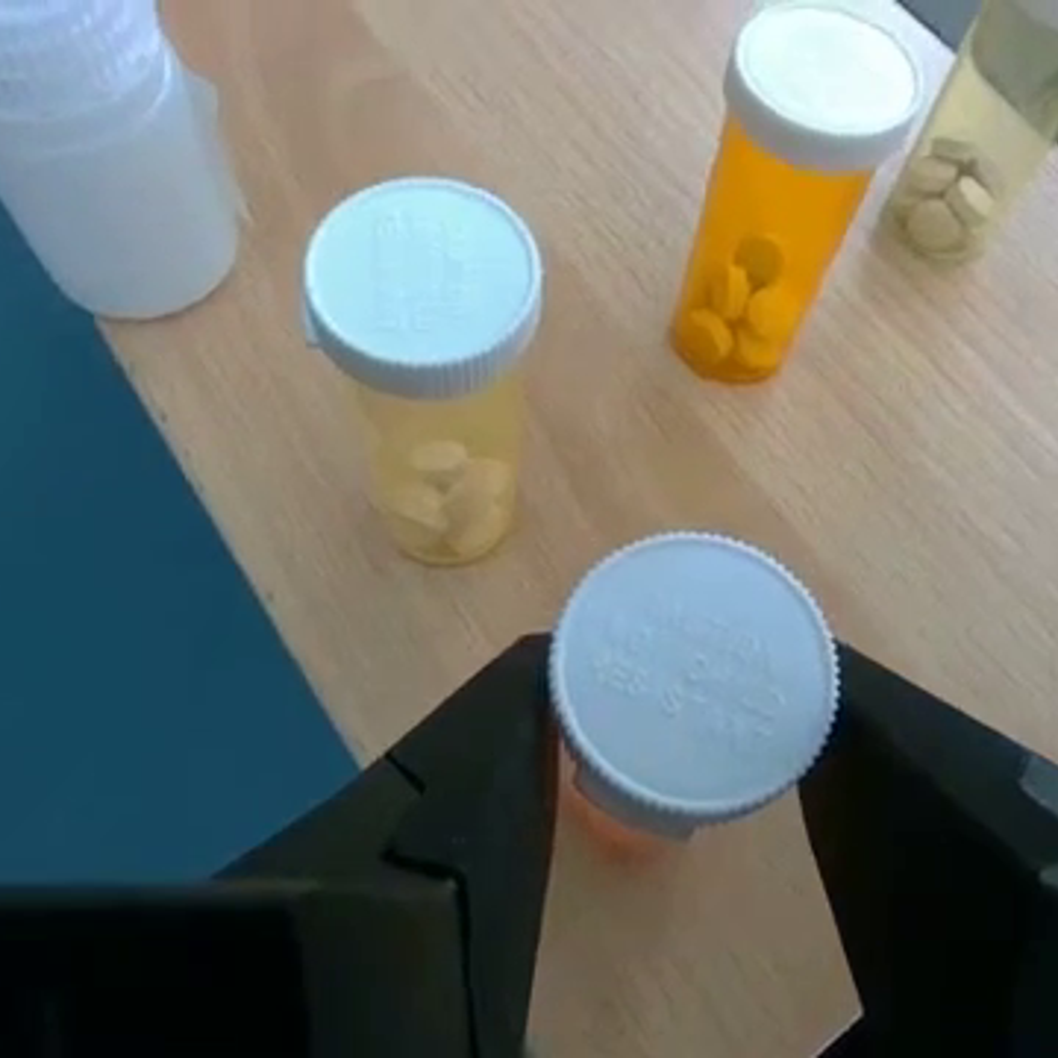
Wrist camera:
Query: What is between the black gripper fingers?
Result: A bottle with a pale ridged lid is between the gripper fingers.
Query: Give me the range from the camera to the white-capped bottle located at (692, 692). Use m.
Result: approximately 0.083 metres
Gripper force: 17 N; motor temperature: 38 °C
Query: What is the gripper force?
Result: 17 N
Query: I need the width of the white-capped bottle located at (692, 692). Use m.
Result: approximately 0.026 metres
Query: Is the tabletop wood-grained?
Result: Yes, it is.
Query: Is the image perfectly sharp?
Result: No, slightly soft and blurry.
